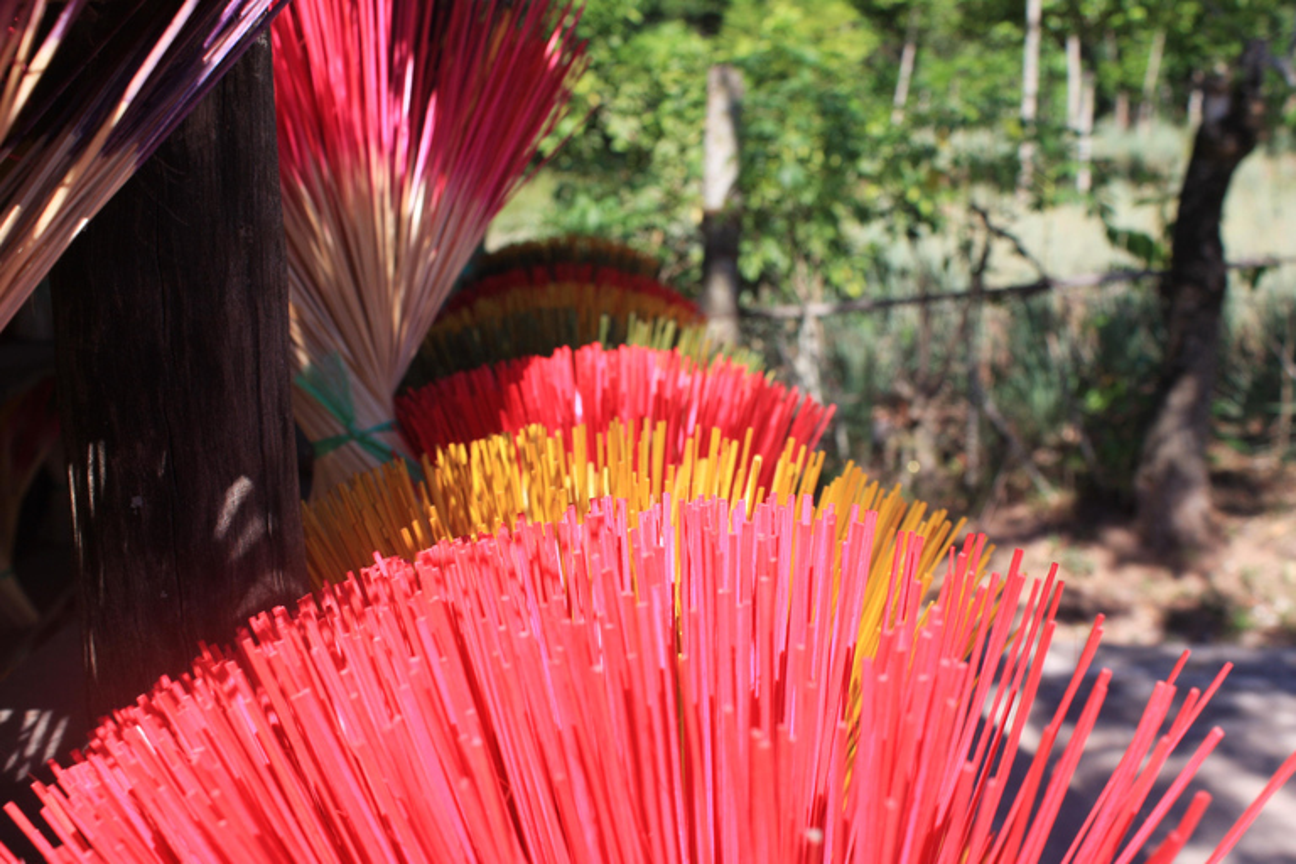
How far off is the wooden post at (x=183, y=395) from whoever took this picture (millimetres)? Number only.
569

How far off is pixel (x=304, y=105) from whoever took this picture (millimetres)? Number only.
709

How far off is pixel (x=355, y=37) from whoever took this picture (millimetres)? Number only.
717

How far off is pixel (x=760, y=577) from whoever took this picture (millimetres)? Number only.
468

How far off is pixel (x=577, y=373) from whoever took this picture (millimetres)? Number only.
795

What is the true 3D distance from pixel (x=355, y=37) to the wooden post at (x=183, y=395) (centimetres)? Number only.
27.6

